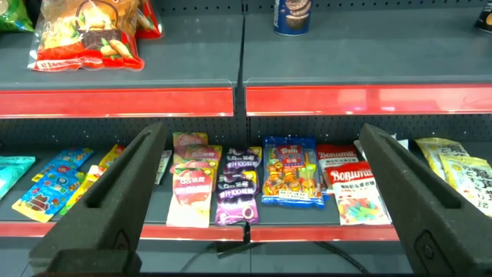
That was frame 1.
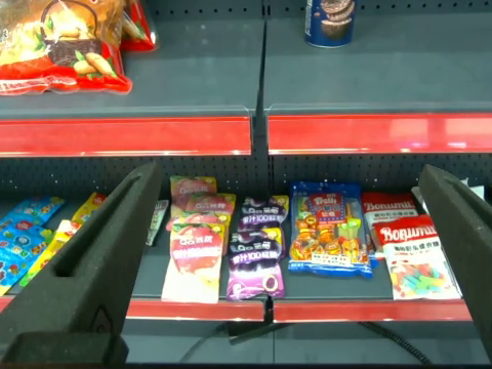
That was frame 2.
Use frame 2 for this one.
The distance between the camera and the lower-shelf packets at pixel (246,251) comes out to 684 mm.
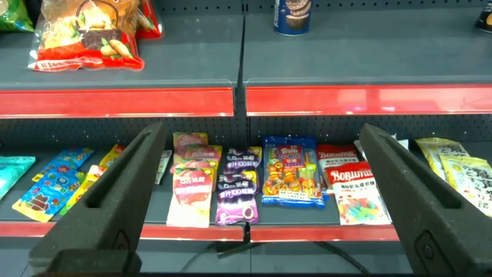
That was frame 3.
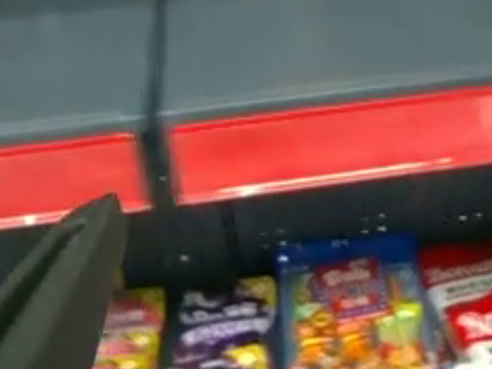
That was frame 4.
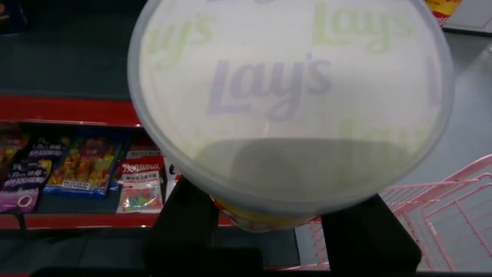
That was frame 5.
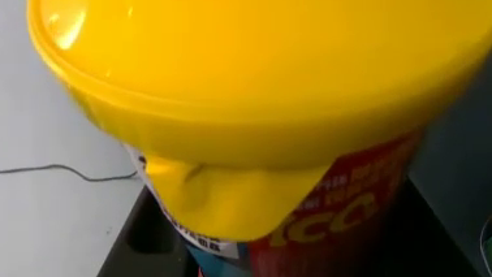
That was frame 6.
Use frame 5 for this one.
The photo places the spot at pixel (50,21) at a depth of 520 mm.
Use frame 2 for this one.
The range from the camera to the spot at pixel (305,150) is 349 mm.
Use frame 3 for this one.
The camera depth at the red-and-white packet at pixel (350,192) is 651 mm.
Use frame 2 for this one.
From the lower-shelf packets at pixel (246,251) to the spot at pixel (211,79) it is 383 mm.
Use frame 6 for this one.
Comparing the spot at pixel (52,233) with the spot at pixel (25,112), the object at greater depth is the spot at pixel (25,112).
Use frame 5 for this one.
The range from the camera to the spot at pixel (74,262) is 926 mm.
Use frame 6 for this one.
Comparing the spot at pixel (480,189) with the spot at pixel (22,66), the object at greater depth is the spot at pixel (22,66).
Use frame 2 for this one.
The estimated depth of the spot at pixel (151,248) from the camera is 733 mm.
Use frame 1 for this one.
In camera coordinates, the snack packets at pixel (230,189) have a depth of 685 mm.
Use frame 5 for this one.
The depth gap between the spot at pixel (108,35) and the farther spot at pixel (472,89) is 1744 mm.
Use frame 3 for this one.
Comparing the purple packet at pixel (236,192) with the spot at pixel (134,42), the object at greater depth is the purple packet at pixel (236,192).
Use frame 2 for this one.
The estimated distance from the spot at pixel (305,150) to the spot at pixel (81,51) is 275 mm.
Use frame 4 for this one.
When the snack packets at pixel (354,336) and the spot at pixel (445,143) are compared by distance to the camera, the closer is the spot at pixel (445,143).
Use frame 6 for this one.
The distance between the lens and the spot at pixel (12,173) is 1247 mm.
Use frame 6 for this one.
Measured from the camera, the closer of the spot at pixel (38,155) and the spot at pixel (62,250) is the spot at pixel (62,250).
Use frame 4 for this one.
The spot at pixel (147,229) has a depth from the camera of 791 mm.
